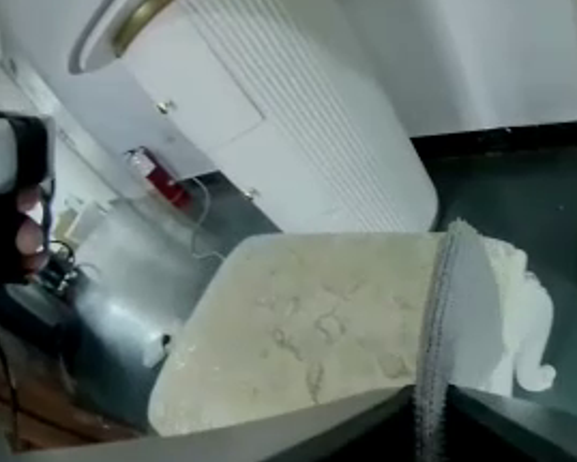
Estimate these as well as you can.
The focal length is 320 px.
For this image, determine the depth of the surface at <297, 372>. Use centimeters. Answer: Somewhere near 24.0 cm.
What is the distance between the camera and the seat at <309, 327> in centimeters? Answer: It's roughly 25.9 cm from the lens.
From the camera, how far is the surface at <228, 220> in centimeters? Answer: The camera is 166.8 cm from the surface at <228, 220>.
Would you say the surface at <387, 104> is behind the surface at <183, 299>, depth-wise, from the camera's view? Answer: no
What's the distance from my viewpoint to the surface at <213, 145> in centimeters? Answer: 62.3 cm.
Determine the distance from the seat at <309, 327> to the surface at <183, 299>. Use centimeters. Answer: They're about 130.5 cm apart.
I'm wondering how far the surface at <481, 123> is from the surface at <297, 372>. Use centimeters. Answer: It comes to 86.1 cm.
